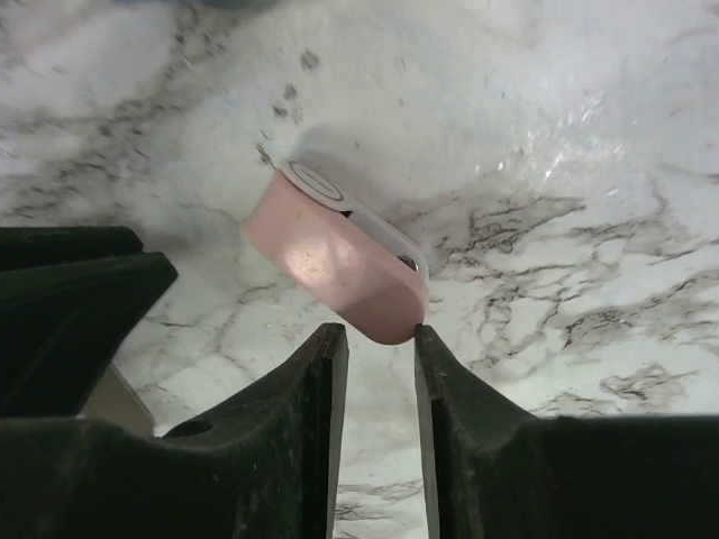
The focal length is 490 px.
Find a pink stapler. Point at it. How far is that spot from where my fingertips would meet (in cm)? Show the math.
Where the fingertips would meet: at (378, 334), depth ≈ 14.9 cm
Pink stapler: at (355, 261), depth ≈ 14.3 cm
Forward = object depth − fingertip depth = 14.3 − 14.9 = -0.6 cm
Right of the fingertips ≈ -0.7 cm
Down from the fingertips ≈ -2.2 cm
Distance = √(forward² + right² + down²) = √((-0.6)² + (-0.7)² + (-2.2)²) = 2.4 cm
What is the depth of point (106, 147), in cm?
17.3
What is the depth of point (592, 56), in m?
0.14
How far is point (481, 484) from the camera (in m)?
0.05
